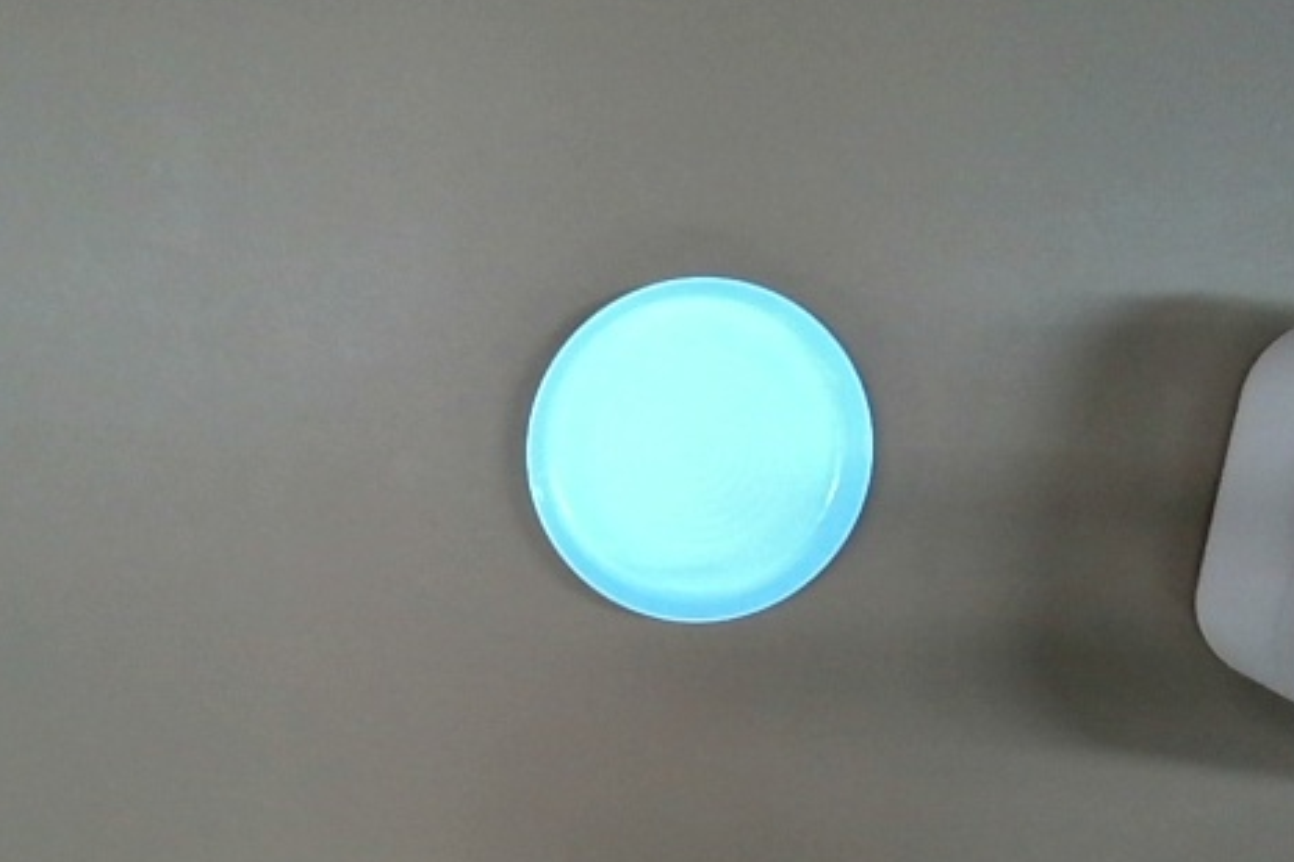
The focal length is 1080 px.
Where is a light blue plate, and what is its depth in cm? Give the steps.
Position in the image: (699, 422)
Endpoints: (527, 450), (871, 450)
Span in the image = 871 - 527 = 344 px
Actual span ~ 18.5 cm
Distance = focal length * actual span / span in the image = 1080 * 18.5 / 344 = 58.1 cm
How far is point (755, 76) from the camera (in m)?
0.57
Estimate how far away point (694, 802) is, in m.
0.63
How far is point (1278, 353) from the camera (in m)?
0.54
